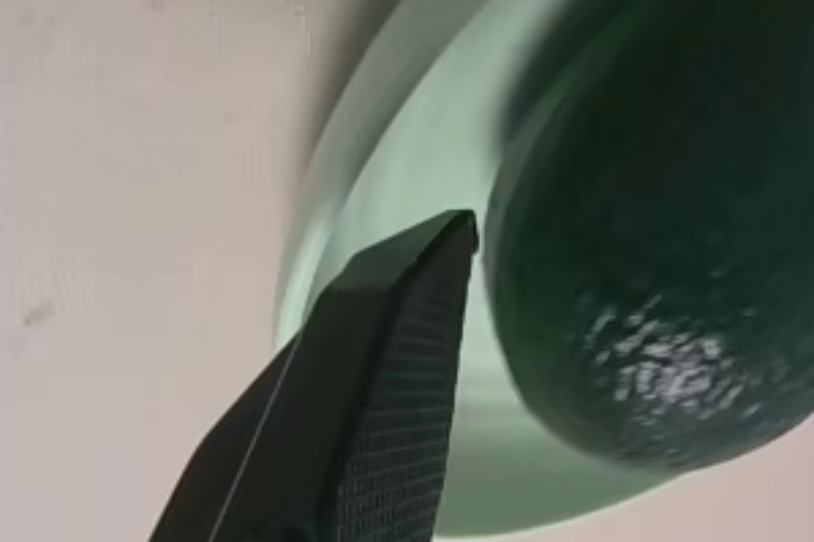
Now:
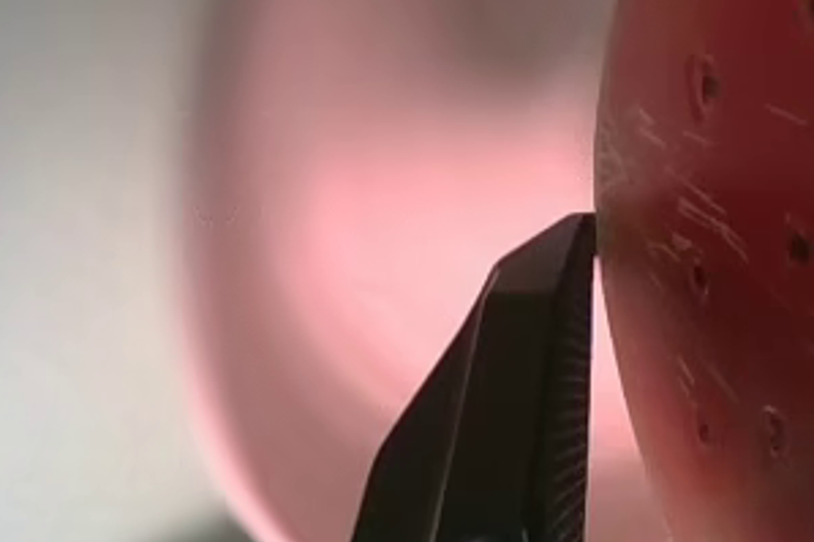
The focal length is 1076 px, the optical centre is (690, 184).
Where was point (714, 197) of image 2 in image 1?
out of view
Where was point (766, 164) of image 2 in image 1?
out of view
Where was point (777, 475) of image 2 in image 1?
out of view
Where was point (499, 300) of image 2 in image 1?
on the gripper
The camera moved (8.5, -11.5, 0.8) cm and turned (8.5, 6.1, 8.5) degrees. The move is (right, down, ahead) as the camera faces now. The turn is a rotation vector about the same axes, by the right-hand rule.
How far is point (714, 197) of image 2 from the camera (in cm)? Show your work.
Match in image 1: out of view, so can't triangulate
Depth ≈ 10.5 cm
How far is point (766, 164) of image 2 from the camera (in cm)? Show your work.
Match in image 1: out of view, so can't triangulate
Depth ≈ 9.9 cm
